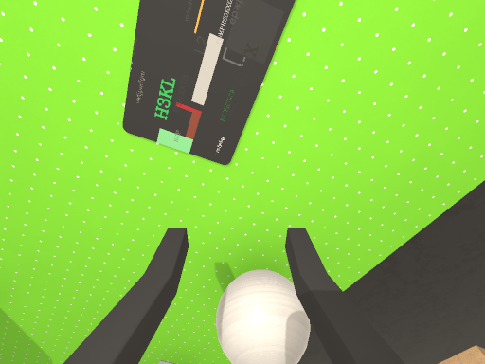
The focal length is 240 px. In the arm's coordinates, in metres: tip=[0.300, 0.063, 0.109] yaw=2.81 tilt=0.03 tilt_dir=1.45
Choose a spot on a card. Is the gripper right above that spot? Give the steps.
Card: at (200, 71)
Where the gripper would land: (237, 201)
Offset right in the image: about -0.016 m
Offset up in the image: about 0.068 m
Image right, in the arm's axes = (cos(yaw), sin(yaw)) = (cos(2.81), sin(2.81)) = (-0.946, 0.326)
Image up, in the arm's axes = (-sin(yaw), cos(yaw)) = (-0.326, -0.946)
Move = offset right * image right + offset up * image up = -0.016 * (-0.946, 0.326) + 0.068 * (-0.326, -0.946) = (-0.007, -0.070) m
Target = tip + move = (0.300, 0.063) + (-0.007, -0.070) = (0.293, -0.007) m
Length of the move = sqrt((-0.007)^2 + (-0.070)^2) = 0.070 m
Lined up (within 0.02 m)? 0.070 >= 0.02, so no
